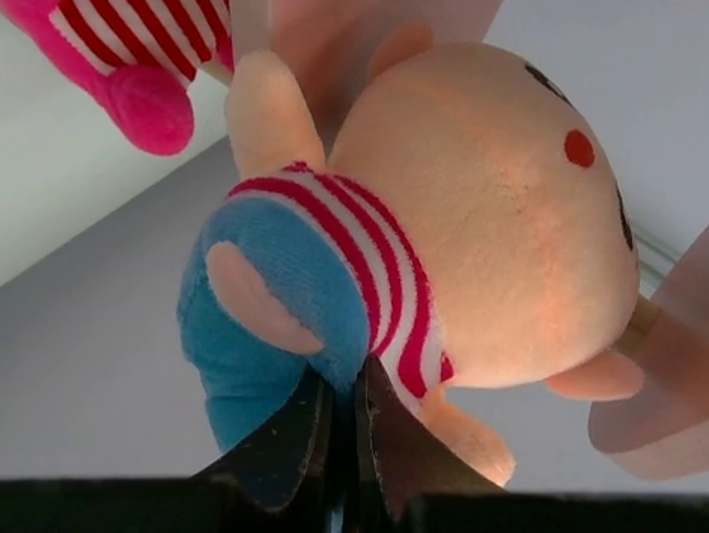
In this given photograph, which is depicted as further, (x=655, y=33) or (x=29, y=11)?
(x=655, y=33)

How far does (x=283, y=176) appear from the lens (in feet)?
0.450

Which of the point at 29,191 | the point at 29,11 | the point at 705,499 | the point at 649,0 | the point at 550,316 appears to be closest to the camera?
the point at 705,499

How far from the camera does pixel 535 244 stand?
0.155m

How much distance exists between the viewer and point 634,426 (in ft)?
0.642

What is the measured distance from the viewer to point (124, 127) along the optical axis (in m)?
0.261

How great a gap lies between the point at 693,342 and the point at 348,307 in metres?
0.141

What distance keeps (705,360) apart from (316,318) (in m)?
0.133

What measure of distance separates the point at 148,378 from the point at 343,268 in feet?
1.194

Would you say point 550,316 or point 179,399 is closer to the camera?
point 550,316

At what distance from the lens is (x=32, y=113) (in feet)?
1.161

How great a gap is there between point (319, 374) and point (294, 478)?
5.0 centimetres

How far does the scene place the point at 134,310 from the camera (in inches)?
18.47

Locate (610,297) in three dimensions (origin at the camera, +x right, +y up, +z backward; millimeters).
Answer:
(73, -9, -166)

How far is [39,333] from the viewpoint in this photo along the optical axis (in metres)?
0.442

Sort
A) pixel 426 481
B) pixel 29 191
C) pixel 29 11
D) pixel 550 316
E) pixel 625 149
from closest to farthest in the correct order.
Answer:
1. pixel 426 481
2. pixel 550 316
3. pixel 29 11
4. pixel 29 191
5. pixel 625 149

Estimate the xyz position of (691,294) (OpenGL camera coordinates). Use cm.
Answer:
(13.8, -1.1, -23.8)

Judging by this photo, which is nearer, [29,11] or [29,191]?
[29,11]

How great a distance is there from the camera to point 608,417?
8.91 inches

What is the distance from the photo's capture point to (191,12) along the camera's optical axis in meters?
0.264

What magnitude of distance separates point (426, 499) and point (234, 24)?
15.9cm

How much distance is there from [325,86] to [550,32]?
0.437 m

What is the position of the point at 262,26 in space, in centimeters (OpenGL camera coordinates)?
(-2.4, 6.3, -15.8)
